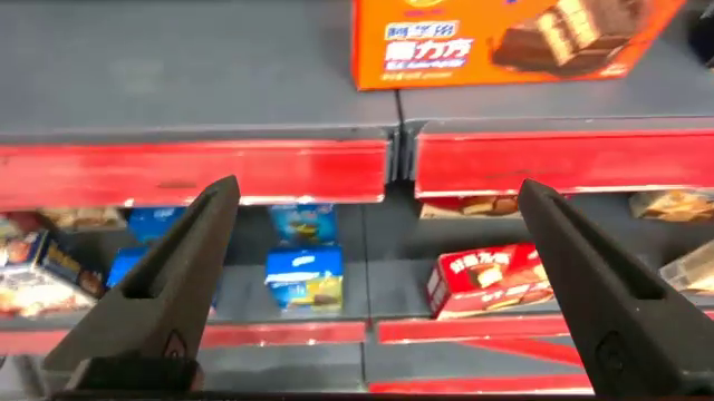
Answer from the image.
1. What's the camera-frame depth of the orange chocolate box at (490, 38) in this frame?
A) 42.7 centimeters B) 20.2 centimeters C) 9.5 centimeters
B
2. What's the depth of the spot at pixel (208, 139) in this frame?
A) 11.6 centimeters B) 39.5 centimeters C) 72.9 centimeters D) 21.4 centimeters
D
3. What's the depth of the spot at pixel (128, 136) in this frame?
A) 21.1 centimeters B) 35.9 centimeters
A
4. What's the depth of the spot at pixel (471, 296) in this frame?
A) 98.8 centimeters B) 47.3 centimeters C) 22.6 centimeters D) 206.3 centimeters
B
